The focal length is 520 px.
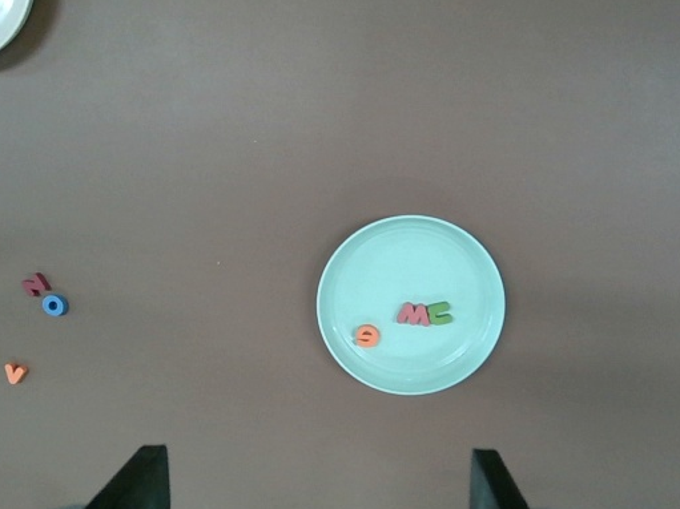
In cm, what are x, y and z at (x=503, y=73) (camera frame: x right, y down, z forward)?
(16.3, -18.0, 51.2)

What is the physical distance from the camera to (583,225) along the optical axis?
0.530 metres

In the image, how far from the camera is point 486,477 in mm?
126

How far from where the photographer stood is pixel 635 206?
521 millimetres

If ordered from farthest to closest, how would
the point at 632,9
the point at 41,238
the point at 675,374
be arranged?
the point at 41,238
the point at 675,374
the point at 632,9

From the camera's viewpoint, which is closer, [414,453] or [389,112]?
[389,112]

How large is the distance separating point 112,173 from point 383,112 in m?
0.303

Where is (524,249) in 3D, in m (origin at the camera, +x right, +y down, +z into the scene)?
(0.197, -0.006, 0.541)

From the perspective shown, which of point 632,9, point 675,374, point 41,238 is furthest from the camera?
point 41,238

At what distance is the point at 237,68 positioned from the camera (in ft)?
1.770

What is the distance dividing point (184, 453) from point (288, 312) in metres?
0.231

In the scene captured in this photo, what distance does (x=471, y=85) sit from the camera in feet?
1.698

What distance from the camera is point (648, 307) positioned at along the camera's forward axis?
53.8 cm

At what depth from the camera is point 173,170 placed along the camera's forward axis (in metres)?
0.567

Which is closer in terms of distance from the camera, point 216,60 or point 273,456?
point 216,60

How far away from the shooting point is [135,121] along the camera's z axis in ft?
1.843

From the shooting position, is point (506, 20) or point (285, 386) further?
point (285, 386)

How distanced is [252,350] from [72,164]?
0.939 feet

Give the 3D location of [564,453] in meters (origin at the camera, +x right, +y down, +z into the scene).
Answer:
(0.262, 0.232, 0.579)

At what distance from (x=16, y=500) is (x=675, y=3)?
952 millimetres

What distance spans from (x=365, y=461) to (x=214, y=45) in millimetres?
495

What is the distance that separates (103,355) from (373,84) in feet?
1.449

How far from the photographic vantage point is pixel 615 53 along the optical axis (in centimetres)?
49.7
